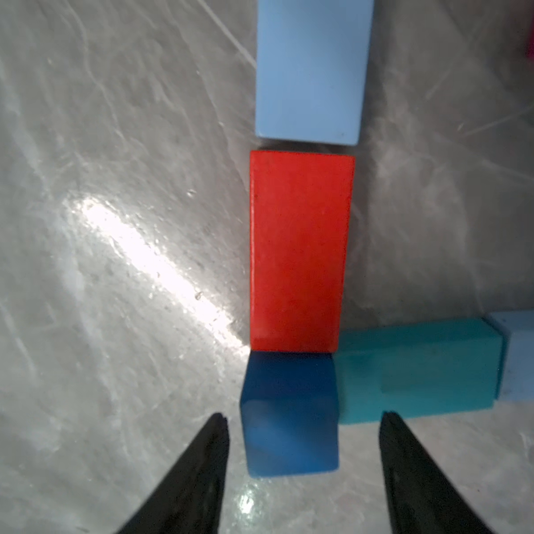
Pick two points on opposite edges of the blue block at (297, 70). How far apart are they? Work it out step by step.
True size ≈ 2.8 cm
Edge pixels: (256, 69), (365, 72)
Size in pixels = √((365 − 256)² + (72 − 69)²) = 109 px
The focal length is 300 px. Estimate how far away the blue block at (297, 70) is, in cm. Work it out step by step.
Depth = focal length × true size / size in pixels = 300 × 2.8 / 109 = 7.7 cm
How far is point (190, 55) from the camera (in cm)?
8.9
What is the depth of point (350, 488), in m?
0.142
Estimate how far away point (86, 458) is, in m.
0.131
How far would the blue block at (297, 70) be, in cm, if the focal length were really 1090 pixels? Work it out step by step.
Depth = focal length × true size / size in pixels = 1090 × 2.8 / 109 = 28.0 cm
